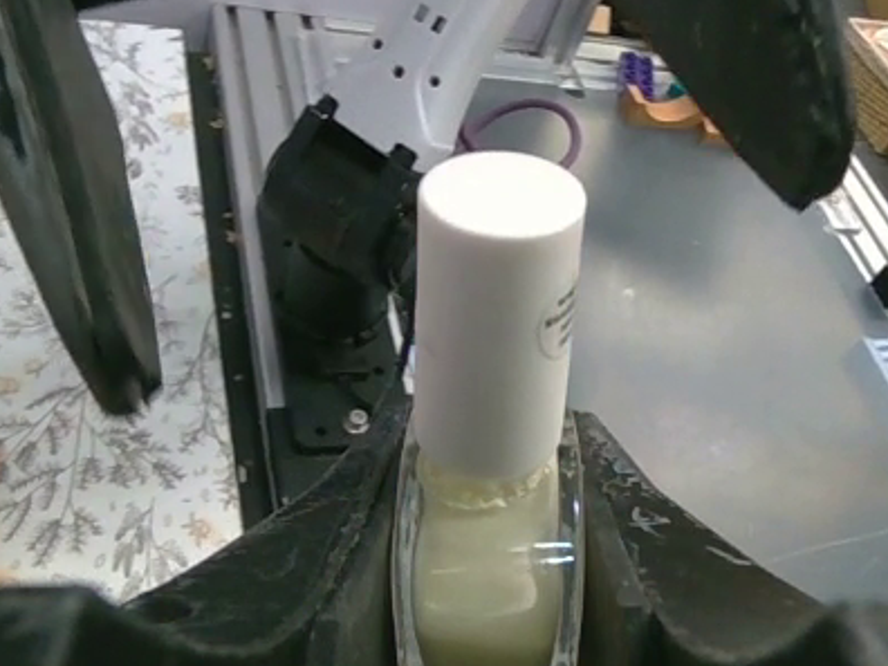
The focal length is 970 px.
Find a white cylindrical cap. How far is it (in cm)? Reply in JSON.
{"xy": [503, 205], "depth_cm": 8.5}
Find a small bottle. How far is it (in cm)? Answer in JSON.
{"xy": [489, 548], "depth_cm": 10.1}
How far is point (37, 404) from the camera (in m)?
0.503
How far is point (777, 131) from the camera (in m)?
0.099
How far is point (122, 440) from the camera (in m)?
0.507
